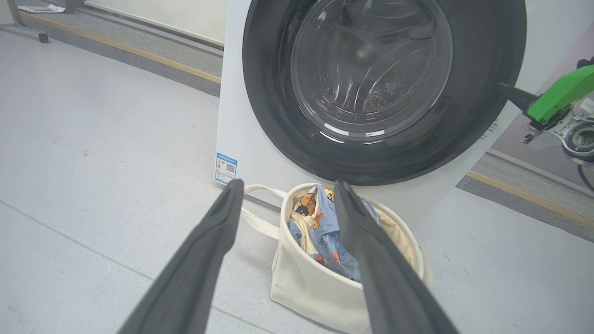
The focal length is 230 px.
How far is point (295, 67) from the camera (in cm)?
47.2
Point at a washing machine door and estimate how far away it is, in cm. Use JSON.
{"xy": [482, 70], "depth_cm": 35.0}
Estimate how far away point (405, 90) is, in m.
0.439
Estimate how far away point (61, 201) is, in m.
0.585
